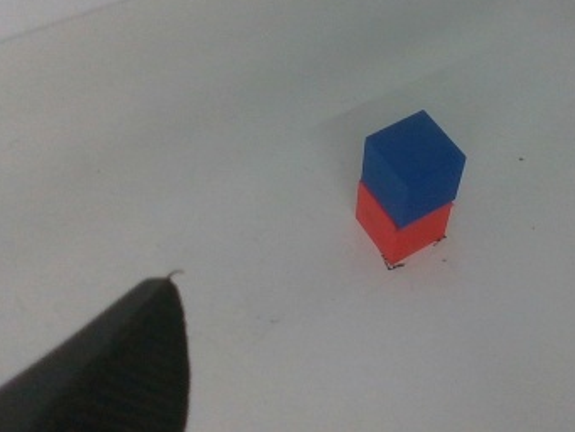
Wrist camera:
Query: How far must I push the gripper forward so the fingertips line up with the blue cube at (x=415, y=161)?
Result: 36.1 centimetres.
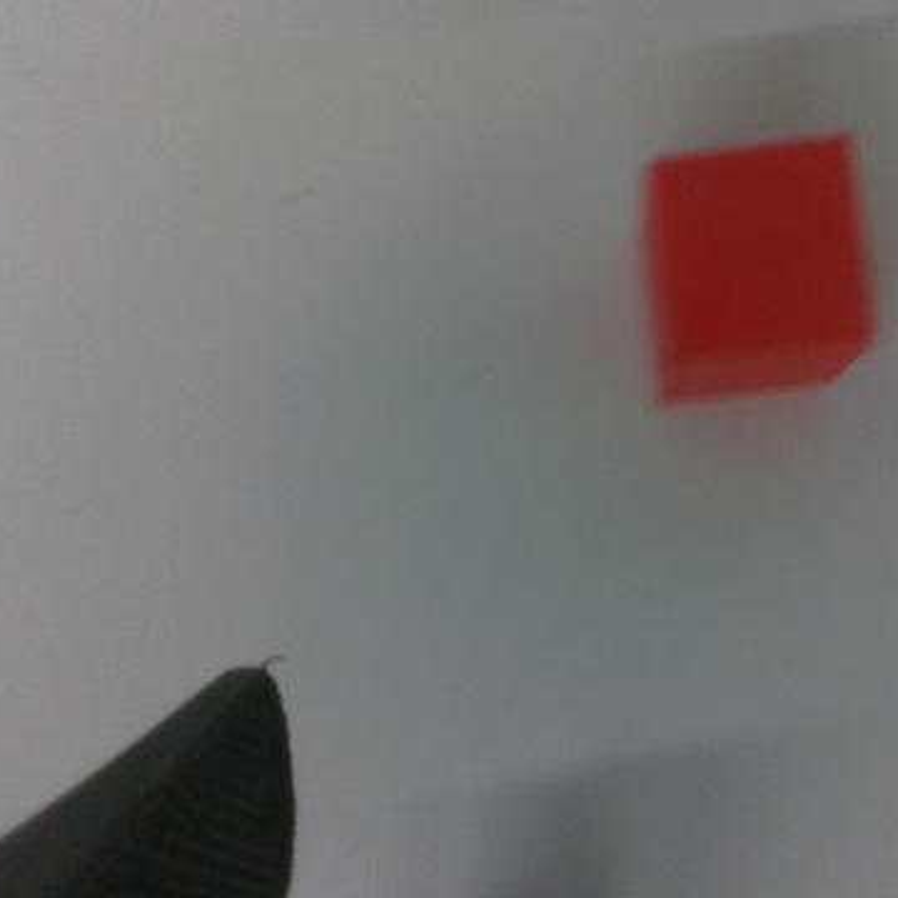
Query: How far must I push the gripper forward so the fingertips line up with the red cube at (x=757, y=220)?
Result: 16.3 centimetres.
